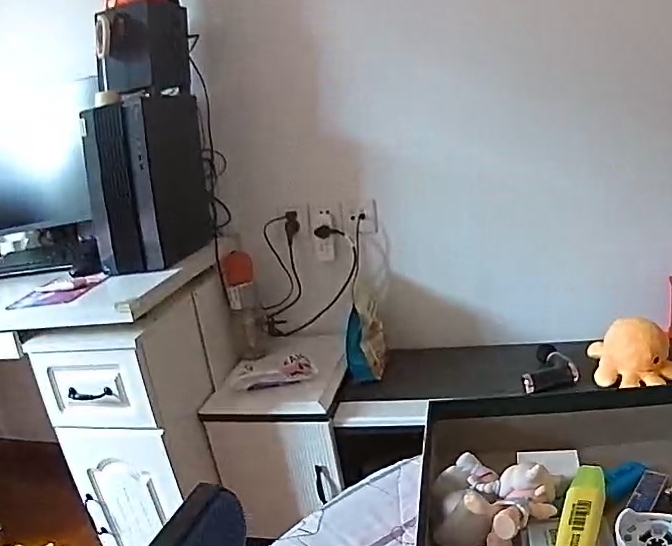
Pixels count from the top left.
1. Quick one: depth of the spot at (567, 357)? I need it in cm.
The camera is 130.2 cm from the spot at (567, 357).
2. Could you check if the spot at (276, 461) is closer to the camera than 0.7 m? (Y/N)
N
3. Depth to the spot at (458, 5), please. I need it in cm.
Estimated at 135.1 cm.
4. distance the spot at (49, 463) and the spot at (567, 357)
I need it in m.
About 1.783 m.
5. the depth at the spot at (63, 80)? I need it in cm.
I'd estimate 162.2 cm.
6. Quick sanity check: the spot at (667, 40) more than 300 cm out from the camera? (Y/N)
N
